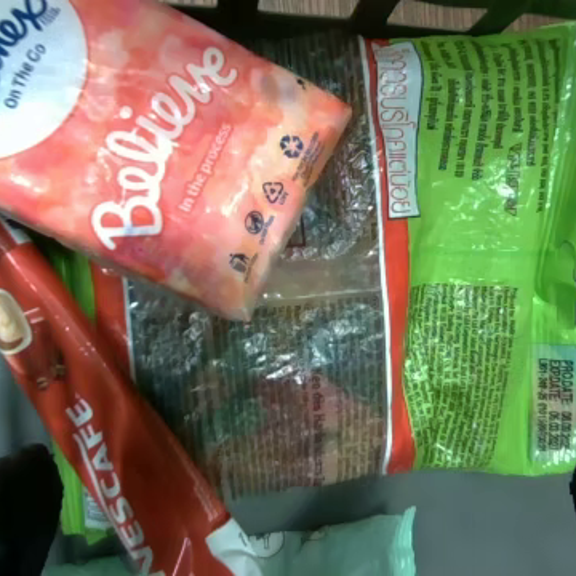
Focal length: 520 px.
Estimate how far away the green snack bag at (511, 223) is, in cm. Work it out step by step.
Actual size ≈ 13.4 cm
Opposite edges: (498, 35), (529, 474)
Size in pixels = √((529 − 498)² + (474 − 35)²) = 440 px
Distance = focal length × actual size / size in pixels = 520 × 13.4 / 440 = 15.8 cm
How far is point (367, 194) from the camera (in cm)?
13.8
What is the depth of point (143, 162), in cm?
9.5
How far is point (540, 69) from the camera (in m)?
0.144
